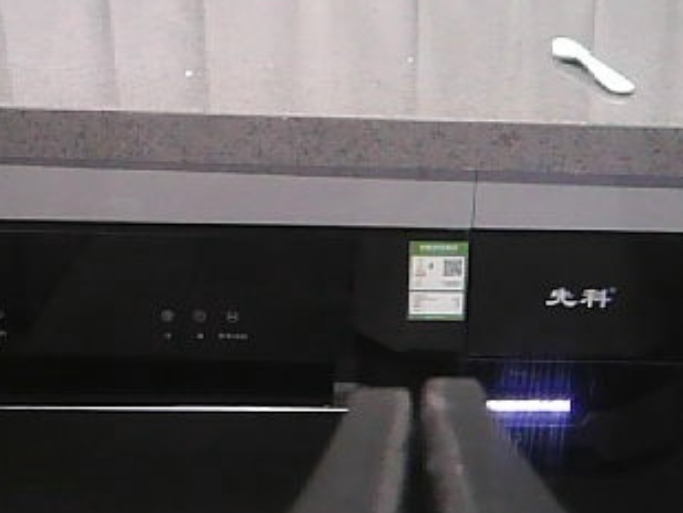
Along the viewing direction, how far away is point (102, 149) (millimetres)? 795 millimetres
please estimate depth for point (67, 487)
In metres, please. 0.900 metres
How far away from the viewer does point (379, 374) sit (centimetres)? 87.1 centimetres
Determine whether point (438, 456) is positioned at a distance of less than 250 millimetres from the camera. yes
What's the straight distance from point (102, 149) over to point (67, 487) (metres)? 0.281 metres
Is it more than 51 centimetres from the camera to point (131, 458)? yes
